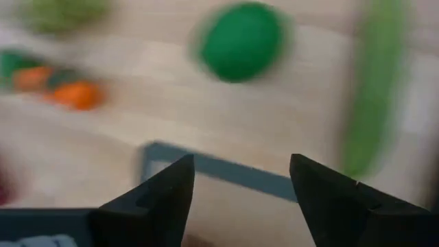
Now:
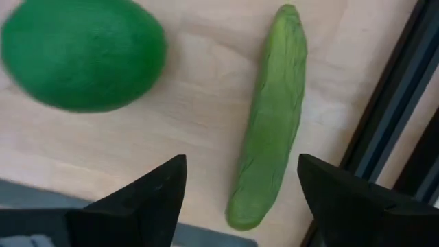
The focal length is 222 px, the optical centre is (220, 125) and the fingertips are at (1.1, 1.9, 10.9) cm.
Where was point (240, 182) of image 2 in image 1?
[347, 138]
